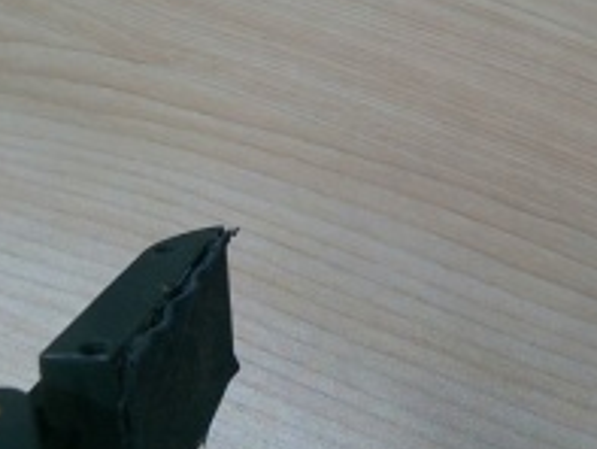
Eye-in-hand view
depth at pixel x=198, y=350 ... 88 mm
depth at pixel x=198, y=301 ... 87 mm
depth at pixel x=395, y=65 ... 211 mm
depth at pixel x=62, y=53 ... 224 mm
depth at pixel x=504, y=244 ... 168 mm
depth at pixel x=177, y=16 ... 232 mm
